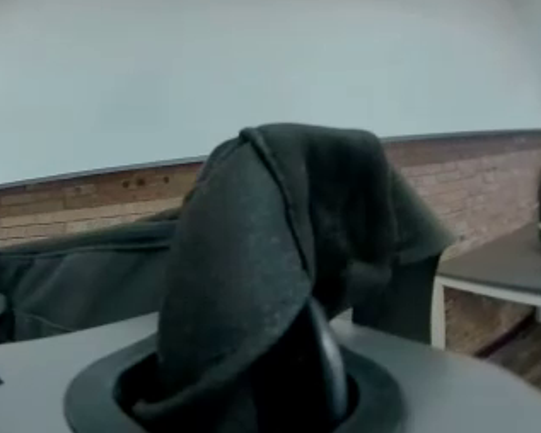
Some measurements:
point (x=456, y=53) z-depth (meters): 1.23
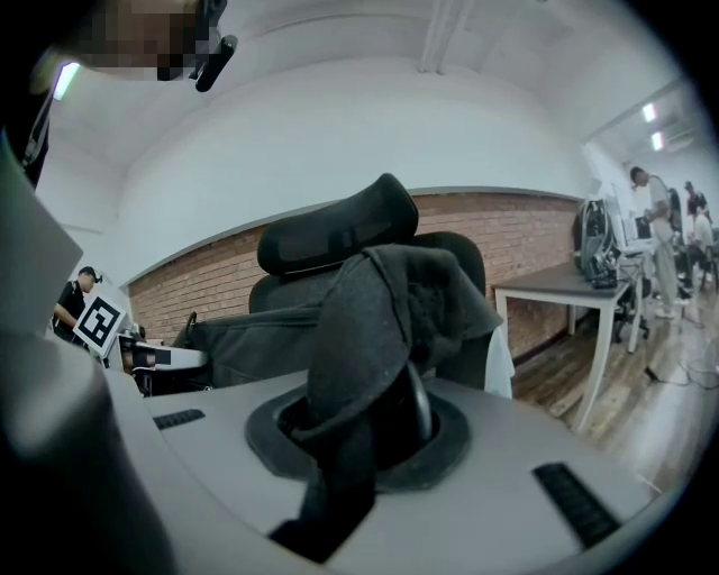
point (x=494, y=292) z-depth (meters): 1.01
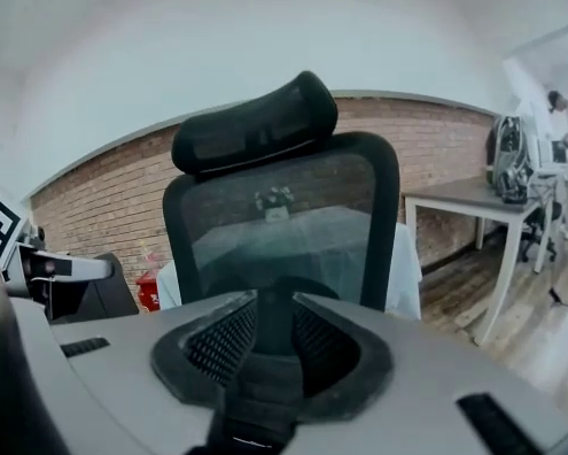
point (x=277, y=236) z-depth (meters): 0.33
